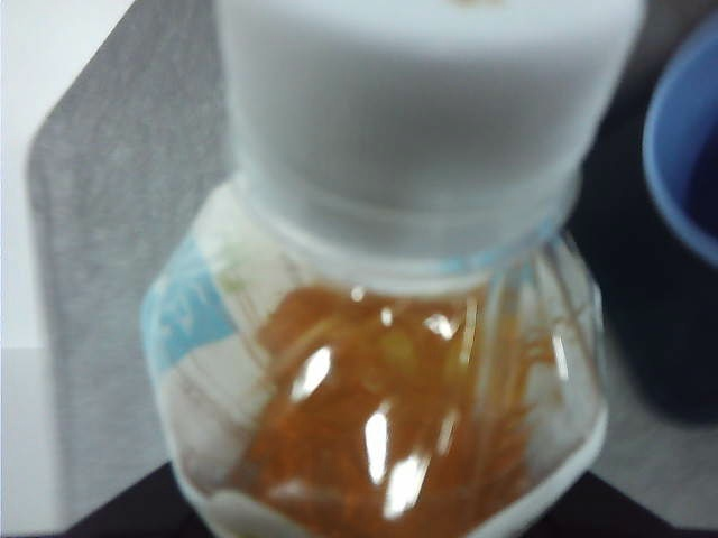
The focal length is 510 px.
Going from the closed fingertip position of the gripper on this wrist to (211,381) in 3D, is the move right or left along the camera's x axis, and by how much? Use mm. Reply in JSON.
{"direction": "left", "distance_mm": 50}

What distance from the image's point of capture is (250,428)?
9.6cm

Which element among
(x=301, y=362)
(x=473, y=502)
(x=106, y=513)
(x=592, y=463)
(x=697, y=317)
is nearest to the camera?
(x=106, y=513)

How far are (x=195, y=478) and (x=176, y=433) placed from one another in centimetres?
5.7

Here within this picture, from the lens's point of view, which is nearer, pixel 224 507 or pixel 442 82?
pixel 224 507

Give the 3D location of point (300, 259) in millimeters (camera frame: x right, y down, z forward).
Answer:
(-35, -5, 263)

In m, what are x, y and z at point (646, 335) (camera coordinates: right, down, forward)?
(0.142, 0.034, 0.261)

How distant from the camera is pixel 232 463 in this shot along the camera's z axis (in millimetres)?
84

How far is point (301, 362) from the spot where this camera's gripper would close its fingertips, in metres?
0.055

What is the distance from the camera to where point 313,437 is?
13.9 cm

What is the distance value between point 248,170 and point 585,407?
232mm

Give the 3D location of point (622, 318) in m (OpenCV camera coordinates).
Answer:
(0.134, 0.026, 0.269)

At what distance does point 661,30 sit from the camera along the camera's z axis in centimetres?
26.7

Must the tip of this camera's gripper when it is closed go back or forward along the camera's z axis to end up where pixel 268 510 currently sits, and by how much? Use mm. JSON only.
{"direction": "back", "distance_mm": 27}

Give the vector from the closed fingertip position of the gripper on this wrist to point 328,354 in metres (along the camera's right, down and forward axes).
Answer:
(-0.015, 0.001, 0.062)

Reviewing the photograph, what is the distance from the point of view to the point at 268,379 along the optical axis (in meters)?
0.225

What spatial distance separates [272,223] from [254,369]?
0.441ft

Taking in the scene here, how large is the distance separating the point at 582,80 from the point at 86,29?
1.779ft

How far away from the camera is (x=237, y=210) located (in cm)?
28.9

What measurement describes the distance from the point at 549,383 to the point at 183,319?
0.180 m

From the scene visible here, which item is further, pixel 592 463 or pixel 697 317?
pixel 592 463

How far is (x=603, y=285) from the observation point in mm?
275

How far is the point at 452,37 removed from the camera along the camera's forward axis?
0.283 m

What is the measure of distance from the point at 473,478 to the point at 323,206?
0.226m

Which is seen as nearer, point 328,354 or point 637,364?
point 328,354

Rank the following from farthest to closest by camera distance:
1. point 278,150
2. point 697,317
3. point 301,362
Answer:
point 278,150, point 697,317, point 301,362

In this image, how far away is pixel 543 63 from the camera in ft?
0.957
